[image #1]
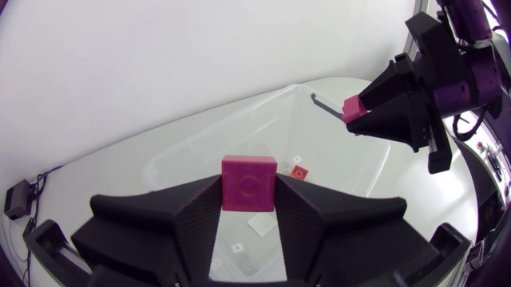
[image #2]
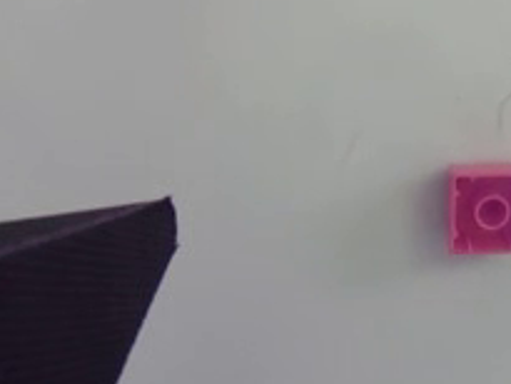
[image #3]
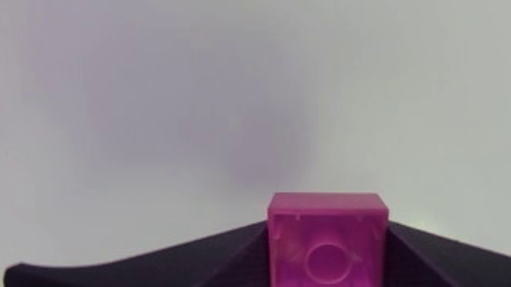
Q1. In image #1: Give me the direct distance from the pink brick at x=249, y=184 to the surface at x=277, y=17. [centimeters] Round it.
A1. 50cm

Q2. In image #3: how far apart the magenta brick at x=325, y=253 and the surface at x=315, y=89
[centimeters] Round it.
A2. 8cm

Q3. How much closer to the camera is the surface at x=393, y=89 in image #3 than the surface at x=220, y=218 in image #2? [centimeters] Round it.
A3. 9cm

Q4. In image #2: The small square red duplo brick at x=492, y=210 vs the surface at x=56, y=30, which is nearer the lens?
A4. The small square red duplo brick at x=492, y=210

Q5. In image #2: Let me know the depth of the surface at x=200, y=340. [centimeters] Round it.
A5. 27cm

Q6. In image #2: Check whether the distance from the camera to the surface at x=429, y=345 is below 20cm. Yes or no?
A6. No

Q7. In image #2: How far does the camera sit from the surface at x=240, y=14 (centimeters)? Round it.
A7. 22cm

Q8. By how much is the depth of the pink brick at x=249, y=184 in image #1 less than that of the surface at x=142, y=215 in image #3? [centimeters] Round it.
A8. 6cm

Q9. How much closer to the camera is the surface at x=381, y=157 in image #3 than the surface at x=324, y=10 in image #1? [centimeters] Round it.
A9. 33cm

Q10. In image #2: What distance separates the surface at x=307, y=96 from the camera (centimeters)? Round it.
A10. 22cm

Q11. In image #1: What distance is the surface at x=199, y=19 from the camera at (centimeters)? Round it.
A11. 36cm

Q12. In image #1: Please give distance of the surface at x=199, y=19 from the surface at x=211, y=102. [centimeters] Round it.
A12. 25cm

